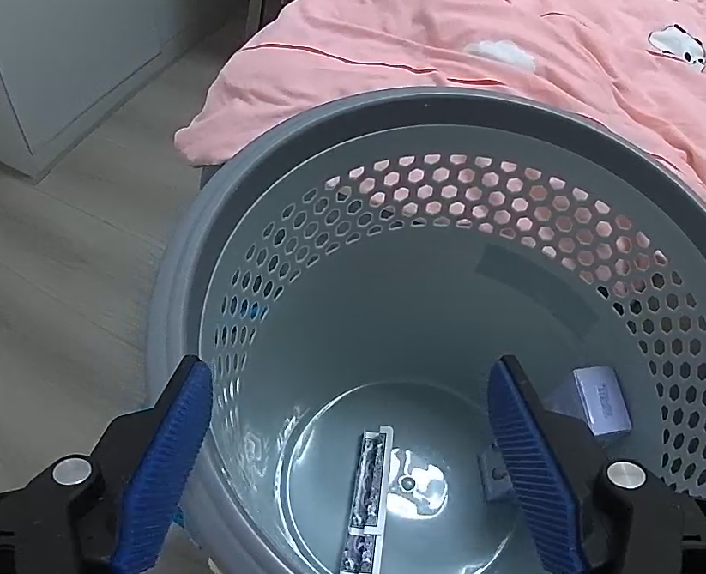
Tell me the distance between the camera and the pink bed at <647, 38>. A rough figure will do.
544 mm

Does the camera see the small pale lilac box at <600, 401> from a shorter distance than the flat dark wrapper at <368, 491>? Reply YES or NO.
YES

camera to the grey perforated basket at <433, 115> distance pls
A rough figure will do.
254 mm

Which of pixel <127, 73> and pixel <548, 486> is at the front, depth-wise?
pixel <548, 486>

